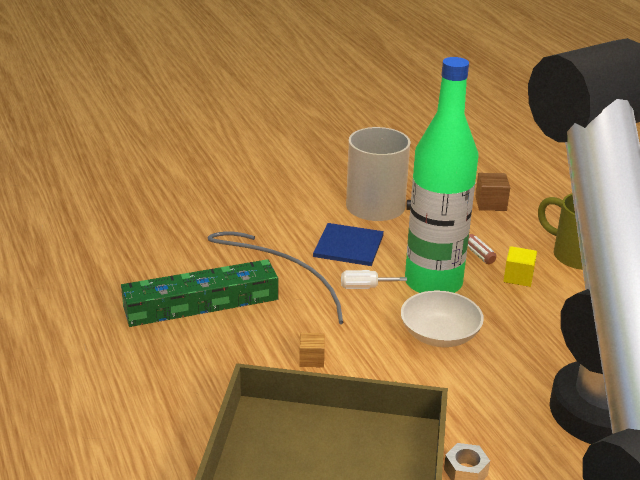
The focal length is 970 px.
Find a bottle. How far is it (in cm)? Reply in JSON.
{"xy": [443, 190], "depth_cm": 115.5}
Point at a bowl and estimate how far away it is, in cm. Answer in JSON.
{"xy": [441, 318], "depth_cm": 119.1}
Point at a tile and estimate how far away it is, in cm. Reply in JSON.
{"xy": [348, 244], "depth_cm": 132.3}
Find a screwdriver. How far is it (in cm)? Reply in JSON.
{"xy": [481, 249], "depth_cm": 130.0}
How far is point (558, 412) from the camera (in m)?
1.03
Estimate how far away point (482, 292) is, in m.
1.25
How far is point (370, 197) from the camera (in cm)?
137.0
